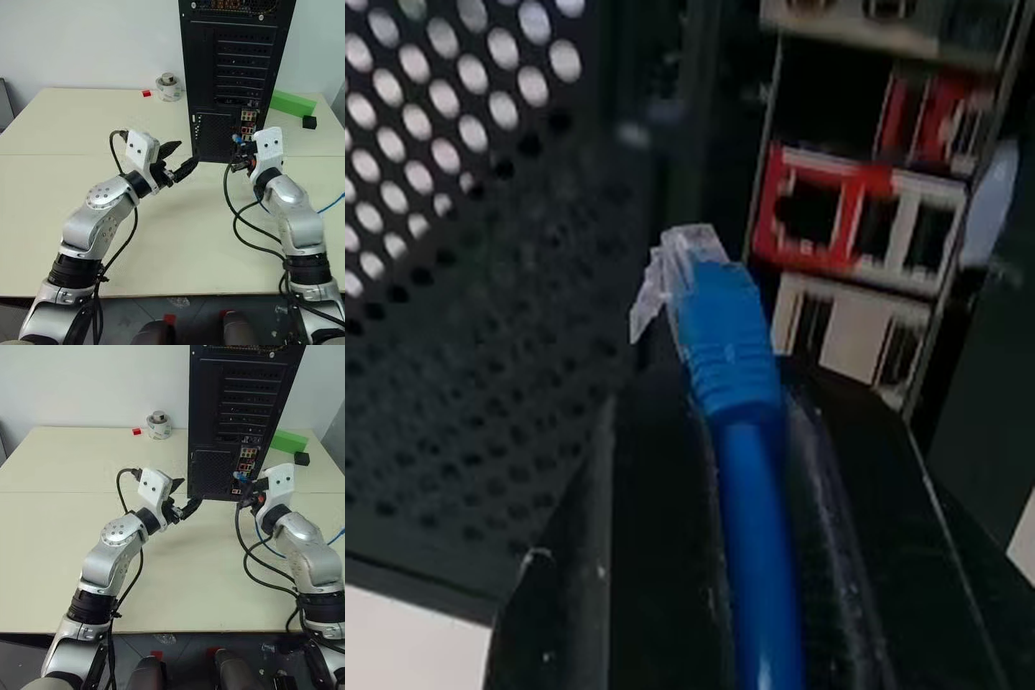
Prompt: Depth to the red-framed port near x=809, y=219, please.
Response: 16.8 cm

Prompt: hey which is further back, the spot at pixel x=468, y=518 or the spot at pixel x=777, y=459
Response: The spot at pixel x=468, y=518

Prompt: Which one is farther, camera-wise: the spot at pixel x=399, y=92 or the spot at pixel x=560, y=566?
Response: The spot at pixel x=399, y=92

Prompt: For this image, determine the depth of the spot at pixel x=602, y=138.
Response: 16.2 cm

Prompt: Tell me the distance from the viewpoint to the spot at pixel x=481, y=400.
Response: 20.1 cm

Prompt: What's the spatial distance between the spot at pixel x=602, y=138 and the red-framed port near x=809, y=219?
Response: 3.7 cm

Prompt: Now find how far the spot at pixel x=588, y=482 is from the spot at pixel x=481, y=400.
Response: 13.4 cm

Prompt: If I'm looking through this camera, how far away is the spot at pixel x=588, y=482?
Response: 7.2 cm

